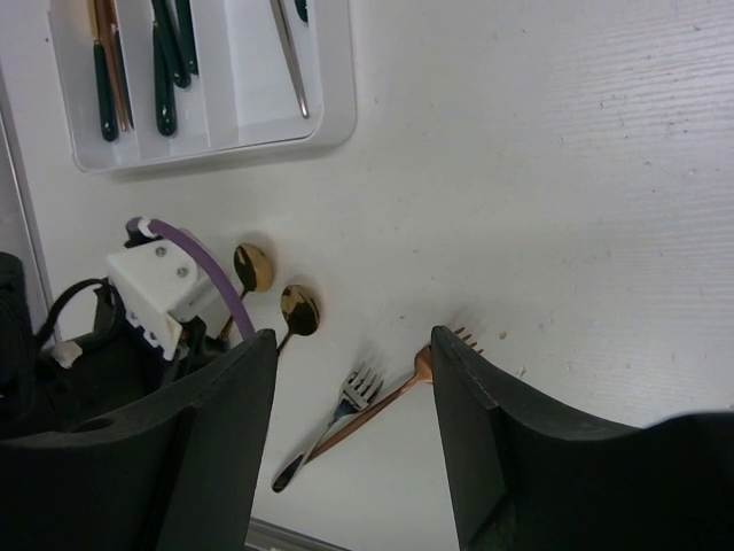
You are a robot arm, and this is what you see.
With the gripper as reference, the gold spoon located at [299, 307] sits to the left.
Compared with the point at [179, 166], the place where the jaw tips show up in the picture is lower.
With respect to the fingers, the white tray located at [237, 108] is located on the left.
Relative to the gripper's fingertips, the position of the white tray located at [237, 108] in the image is higher.
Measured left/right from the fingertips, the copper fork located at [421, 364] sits 4.2 centimetres right.
